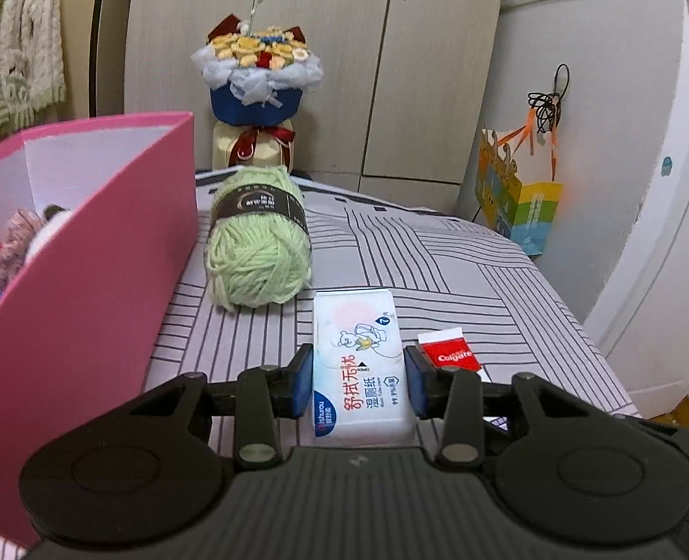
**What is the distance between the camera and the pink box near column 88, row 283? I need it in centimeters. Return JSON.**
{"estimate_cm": 11.1}

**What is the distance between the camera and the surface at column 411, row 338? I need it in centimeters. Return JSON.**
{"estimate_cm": 23.0}

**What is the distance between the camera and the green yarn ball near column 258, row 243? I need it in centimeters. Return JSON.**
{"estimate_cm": 20.1}

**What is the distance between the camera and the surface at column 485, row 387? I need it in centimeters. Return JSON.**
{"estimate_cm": 9.7}

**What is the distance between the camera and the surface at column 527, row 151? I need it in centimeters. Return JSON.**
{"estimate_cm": 62.1}

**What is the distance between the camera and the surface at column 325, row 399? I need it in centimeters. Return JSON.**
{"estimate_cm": 13.4}

